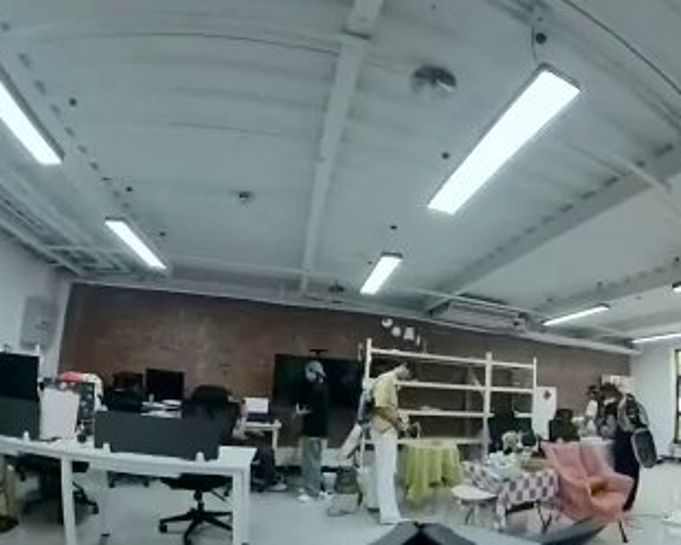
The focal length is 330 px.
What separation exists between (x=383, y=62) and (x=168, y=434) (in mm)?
2345

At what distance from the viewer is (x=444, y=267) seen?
401.1 cm

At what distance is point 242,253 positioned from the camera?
429.0cm

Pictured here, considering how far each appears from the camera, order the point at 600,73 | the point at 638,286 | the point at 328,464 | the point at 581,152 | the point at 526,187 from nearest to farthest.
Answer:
the point at 600,73 → the point at 581,152 → the point at 526,187 → the point at 638,286 → the point at 328,464

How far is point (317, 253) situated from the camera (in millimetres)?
4156

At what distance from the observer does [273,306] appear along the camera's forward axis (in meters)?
4.832

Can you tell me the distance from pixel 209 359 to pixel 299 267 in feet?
5.802

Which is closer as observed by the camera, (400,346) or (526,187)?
(526,187)

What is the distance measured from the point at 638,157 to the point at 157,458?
3581 millimetres

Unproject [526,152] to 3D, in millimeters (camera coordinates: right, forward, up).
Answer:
(1186, 2030, 860)

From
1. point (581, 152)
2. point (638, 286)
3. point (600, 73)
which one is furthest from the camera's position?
point (638, 286)

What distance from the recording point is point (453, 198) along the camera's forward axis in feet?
6.643

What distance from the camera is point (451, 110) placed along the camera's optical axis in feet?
6.176

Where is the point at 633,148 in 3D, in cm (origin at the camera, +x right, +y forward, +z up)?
(179.8, 166.3, 93.2)

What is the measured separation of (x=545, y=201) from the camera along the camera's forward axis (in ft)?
7.977

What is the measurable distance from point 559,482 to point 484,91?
113.59 inches

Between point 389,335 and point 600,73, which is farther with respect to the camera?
point 389,335

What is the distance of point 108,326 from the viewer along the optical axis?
435.9cm

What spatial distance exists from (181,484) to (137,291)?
3.260 m

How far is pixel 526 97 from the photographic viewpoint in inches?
48.49

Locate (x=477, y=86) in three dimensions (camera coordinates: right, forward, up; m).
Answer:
(0.687, 1.678, 1.043)

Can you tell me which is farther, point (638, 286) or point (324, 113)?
point (638, 286)

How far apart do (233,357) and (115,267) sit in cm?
208.7
